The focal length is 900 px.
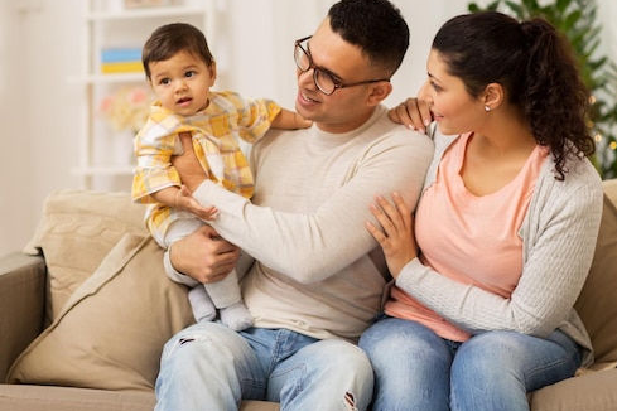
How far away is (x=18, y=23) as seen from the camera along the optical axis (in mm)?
4328

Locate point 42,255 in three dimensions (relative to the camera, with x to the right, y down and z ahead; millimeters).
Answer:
(-692, 129, 2340)

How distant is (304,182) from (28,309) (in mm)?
762

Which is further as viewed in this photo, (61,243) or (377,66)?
(61,243)

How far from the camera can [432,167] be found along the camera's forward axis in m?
1.93

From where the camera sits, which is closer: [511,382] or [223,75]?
[511,382]

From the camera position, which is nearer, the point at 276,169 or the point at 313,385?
the point at 313,385

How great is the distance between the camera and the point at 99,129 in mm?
4318

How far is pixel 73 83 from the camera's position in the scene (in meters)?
4.30

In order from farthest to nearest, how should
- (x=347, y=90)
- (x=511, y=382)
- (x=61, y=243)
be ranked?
(x=61, y=243) → (x=347, y=90) → (x=511, y=382)

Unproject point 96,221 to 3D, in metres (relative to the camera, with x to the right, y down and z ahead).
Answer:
(-0.55, 0.04, 2.35)

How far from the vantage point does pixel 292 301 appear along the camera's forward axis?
1.92m

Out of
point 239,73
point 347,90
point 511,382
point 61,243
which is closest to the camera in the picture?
point 511,382

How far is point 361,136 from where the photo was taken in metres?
1.98

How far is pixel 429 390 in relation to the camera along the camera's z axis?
1643mm

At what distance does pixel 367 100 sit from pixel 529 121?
1.17 feet

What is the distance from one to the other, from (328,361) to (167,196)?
53 cm

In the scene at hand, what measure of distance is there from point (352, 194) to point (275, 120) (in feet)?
1.29

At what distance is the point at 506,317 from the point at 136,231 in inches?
40.8

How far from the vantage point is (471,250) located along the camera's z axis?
177 cm

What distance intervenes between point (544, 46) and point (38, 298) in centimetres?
135

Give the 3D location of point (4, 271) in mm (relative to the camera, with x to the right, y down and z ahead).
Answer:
(-715, 156, 2117)

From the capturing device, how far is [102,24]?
425 centimetres
